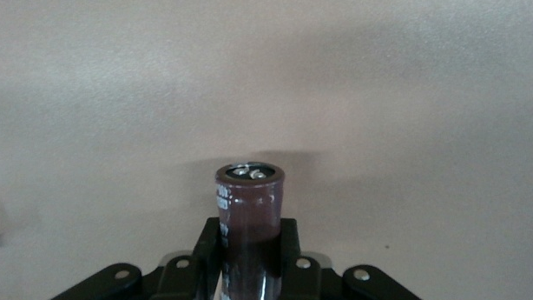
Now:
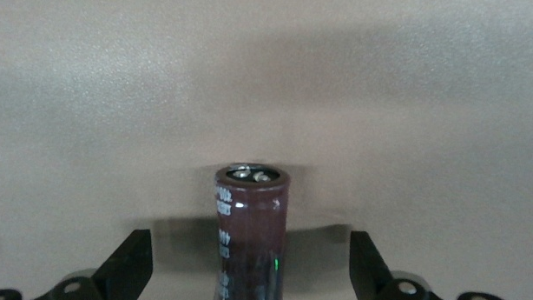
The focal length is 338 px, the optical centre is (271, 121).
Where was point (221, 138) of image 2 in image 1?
[222, 136]
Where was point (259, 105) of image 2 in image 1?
[256, 105]
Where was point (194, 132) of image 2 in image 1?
[196, 131]
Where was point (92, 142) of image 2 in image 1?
[105, 141]
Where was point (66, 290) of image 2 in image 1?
on the gripper
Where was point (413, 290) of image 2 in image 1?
on the gripper
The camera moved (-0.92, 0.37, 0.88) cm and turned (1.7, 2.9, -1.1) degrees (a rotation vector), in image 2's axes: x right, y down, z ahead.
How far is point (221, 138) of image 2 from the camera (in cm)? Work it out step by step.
Match in image 1: (222, 136)
Lens distortion: small
Corrected for the turn = (222, 136) rotated by (-1.7, -2.9, 1.1) degrees = (204, 145)
Shift in x = 204 − 221 = -17 px
Pixels from centre = 204 − 271 = -67 px
Depth = (focal length × move right − pixels from centre × move ahead) / shift = (338 × (-0.92) − (-67) × 0.88) / (-17) = (-310.96 − (-58.96)) / (-17) = -252 / (-17) = 14.8 cm
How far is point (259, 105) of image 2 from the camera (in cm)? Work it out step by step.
Match in image 1: (256, 105)
Lens distortion: small
Corrected for the turn = (256, 105) rotated by (-1.7, -2.9, 1.1) degrees = (239, 115)
Shift in x = 239 − 259 = -20 px
Pixels from centre = 239 − 271 = -32 px
Depth = (focal length × move right − pixels from centre × move ahead) / shift = (338 × (-0.92) − (-32) × 0.88) / (-20) = (-310.96 − (-28.16)) / (-20) = -282.8 / (-20) = 14.1 cm
